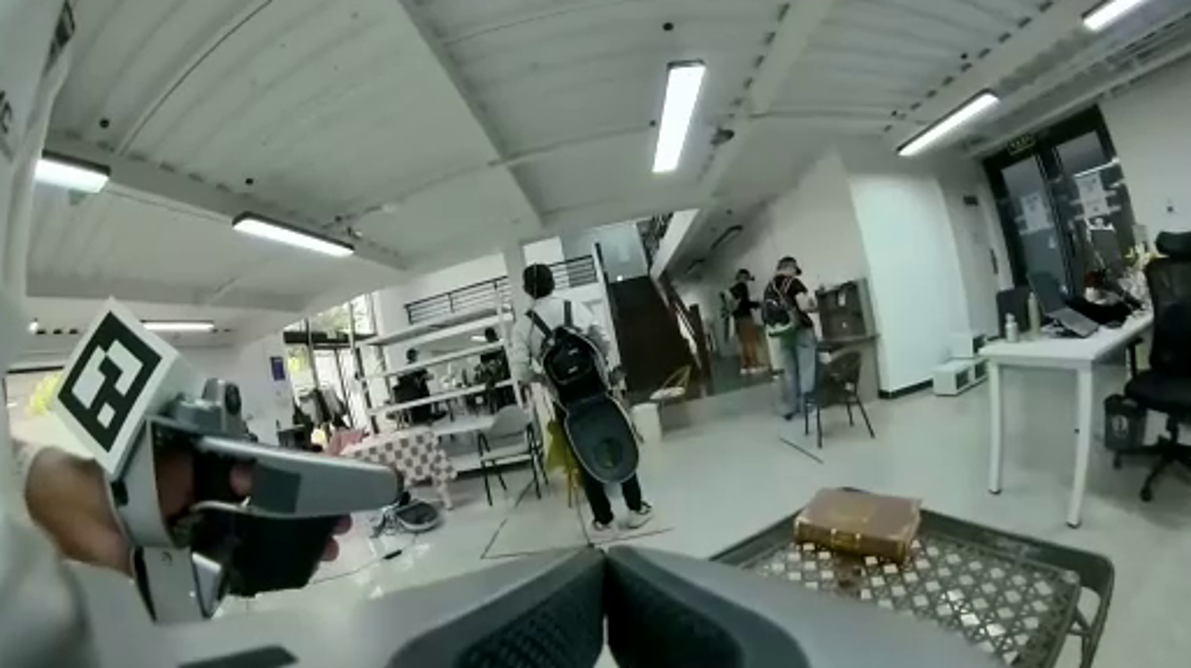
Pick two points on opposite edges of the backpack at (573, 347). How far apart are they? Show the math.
True size ~ 29.2 cm
Edge pixels: (538, 360), (593, 341)
Size in the image = sqrt((593 - 538)**2 + (360 - 341)**2) = 58 px
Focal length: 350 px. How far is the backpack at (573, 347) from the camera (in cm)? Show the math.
Depth = focal length * true size / size in the image = 350 * 29.2 / 58 = 176.2 cm
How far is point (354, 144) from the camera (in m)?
1.832
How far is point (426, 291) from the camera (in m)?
6.320
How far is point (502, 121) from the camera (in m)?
2.140
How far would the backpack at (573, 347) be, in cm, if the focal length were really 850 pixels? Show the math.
Depth = focal length * true size / size in the image = 850 * 29.2 / 58 = 427.9 cm
